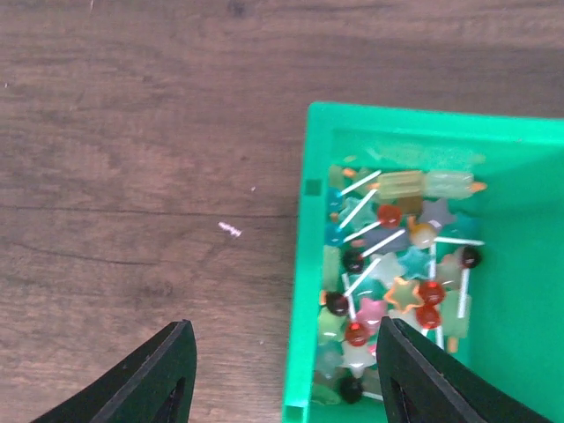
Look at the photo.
To center on the green tray at (512, 345), the arm must translate right.
The axial distance from the jaws to the green tray at (512, 345) is 0.06m.
Measured in the wrist cam image, the green tray at (512, 345)'s vertical distance from the end effector's aim line is 0.06m down.
